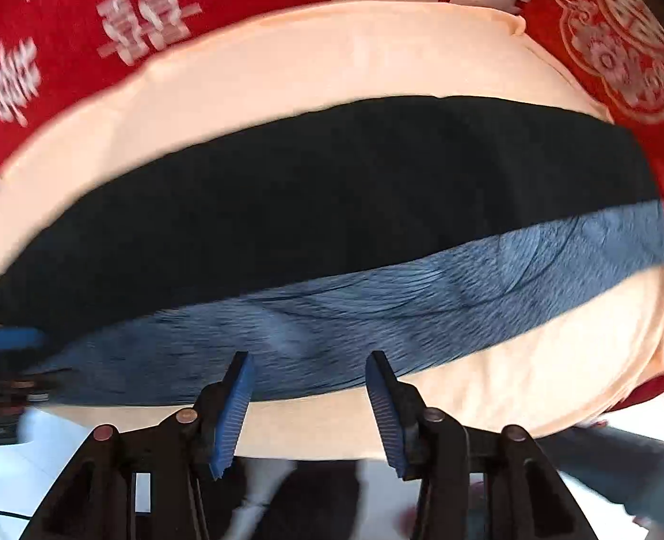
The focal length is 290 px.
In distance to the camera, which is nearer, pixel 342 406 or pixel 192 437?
pixel 192 437

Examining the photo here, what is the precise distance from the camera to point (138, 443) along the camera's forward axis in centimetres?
6.2

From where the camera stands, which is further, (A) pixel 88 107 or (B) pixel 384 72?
(A) pixel 88 107

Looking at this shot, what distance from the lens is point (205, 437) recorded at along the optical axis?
0.222ft

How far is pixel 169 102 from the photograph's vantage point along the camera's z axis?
0.907 feet

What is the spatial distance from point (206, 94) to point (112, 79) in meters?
0.243

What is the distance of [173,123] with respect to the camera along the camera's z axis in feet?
0.853

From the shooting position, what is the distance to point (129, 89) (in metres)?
0.307

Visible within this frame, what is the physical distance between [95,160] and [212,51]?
21.0cm

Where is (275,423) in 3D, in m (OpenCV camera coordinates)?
(-0.041, 0.115, 0.196)

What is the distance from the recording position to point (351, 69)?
9.15 inches

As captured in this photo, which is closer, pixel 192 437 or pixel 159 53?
pixel 192 437

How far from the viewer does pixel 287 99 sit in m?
0.236

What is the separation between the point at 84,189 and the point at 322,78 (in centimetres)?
30.8

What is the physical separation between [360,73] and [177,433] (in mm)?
293

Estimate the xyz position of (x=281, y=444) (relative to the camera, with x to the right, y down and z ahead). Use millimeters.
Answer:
(-37, 132, 192)

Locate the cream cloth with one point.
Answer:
[458, 398]

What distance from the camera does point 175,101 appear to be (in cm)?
27.3
